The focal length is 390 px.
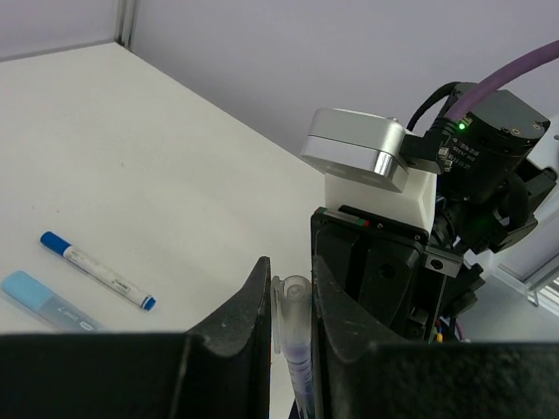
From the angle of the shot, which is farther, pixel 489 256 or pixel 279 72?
pixel 279 72

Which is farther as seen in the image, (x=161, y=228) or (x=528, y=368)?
(x=161, y=228)

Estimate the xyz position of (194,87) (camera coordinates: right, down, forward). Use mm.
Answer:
(-191, -273, 884)

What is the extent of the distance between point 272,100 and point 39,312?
59.0 centimetres

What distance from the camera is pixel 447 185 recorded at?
235mm

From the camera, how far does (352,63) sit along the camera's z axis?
2.363ft

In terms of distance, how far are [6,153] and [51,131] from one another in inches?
2.99

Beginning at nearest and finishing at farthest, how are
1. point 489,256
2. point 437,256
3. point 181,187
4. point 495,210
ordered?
point 437,256
point 495,210
point 489,256
point 181,187

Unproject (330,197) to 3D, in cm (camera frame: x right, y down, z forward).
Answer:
(2.8, -0.7, 21.5)

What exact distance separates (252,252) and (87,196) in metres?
0.228

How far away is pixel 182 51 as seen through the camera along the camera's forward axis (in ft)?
2.798

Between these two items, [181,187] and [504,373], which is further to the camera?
[181,187]

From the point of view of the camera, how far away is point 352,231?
0.648 ft

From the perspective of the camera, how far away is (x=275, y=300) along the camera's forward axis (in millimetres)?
126

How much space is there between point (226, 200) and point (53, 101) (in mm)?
313

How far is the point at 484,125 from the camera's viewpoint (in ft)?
0.673

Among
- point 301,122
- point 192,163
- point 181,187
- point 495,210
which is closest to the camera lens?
point 495,210

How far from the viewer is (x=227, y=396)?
51mm

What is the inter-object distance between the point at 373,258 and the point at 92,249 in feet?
1.248

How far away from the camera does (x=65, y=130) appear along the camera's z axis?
0.585 metres

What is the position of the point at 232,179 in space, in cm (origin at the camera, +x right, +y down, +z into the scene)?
(-7.7, -5.0, 65.4)

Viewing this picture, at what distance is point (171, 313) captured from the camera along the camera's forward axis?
438 millimetres

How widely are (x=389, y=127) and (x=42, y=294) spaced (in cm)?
37.6
